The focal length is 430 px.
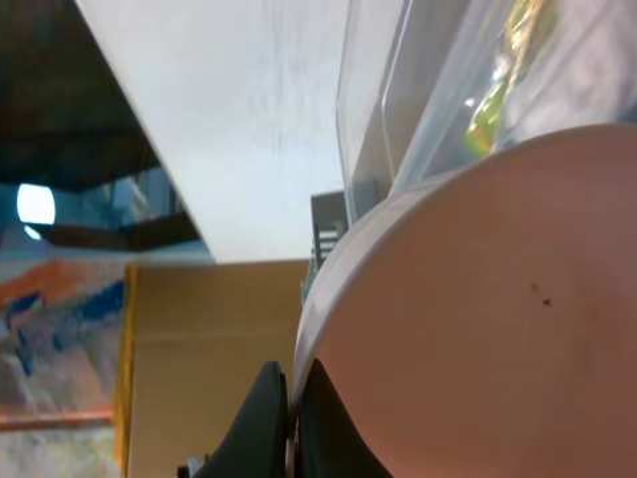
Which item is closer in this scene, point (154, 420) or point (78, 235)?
point (154, 420)

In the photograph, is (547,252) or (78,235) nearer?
(547,252)

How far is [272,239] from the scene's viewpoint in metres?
1.132

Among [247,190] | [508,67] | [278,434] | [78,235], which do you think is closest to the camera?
[278,434]

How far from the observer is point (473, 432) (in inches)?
5.57

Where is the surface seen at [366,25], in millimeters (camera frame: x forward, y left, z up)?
(498, -55, 245)

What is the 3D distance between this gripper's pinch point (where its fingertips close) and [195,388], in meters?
1.187

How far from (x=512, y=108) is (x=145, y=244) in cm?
123.1

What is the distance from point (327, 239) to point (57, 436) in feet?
3.347

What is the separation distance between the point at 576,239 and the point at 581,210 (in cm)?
1.0

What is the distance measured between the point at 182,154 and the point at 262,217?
0.304 metres

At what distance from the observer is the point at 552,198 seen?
0.366ft

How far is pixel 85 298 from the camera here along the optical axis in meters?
1.244

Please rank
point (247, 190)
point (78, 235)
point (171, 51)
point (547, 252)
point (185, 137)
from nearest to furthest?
1. point (547, 252)
2. point (171, 51)
3. point (185, 137)
4. point (247, 190)
5. point (78, 235)

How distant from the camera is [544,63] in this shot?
182 mm

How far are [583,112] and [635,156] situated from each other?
81 mm

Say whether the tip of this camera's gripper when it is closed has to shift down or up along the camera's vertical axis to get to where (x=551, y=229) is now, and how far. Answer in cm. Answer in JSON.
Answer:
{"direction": "up", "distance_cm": 3.7}

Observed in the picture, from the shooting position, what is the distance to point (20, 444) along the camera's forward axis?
1101mm

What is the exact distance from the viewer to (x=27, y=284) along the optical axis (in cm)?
124.5

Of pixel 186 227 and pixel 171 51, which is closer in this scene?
pixel 171 51

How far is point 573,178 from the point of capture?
107mm

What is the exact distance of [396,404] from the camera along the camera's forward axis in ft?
0.437

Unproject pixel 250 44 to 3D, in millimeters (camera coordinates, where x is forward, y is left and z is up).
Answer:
(513, 84, 235)

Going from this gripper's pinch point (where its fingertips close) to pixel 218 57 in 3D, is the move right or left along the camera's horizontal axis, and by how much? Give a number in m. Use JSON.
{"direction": "left", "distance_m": 0.118}

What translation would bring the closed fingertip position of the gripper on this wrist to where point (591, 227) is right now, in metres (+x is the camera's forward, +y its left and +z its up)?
(0.024, -0.079, 0.037)

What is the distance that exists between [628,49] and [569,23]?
25mm

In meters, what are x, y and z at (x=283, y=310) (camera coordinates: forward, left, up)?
(1.261, 0.106, -0.208)
